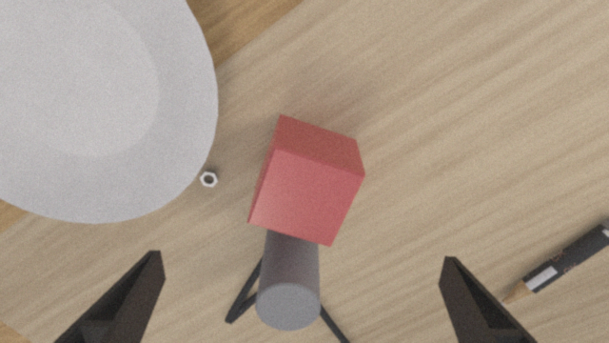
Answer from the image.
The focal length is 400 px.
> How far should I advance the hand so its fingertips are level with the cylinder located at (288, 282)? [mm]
54 mm
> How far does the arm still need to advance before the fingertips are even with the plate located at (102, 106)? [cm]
11.7 cm
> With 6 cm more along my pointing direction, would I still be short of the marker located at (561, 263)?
Yes
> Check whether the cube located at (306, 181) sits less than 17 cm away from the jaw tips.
Yes
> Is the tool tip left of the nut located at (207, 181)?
No
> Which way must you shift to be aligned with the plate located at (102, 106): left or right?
Left
